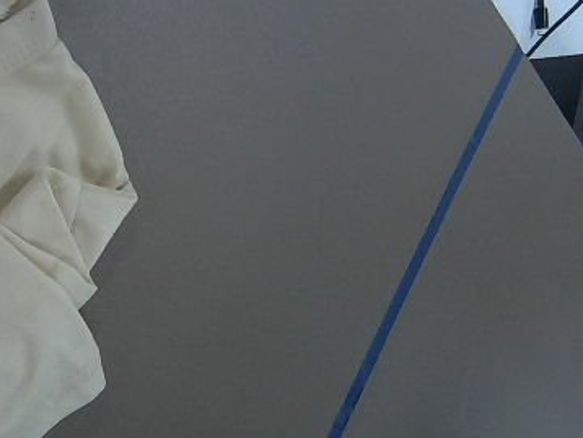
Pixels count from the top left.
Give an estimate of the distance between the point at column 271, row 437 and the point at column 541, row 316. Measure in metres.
0.266

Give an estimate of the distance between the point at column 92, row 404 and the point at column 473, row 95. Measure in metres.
0.314

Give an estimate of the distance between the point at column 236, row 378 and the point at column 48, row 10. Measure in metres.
0.197

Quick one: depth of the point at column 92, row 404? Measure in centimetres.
32.5

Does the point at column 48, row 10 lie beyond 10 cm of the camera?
Yes.

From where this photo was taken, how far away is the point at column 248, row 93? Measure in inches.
14.6

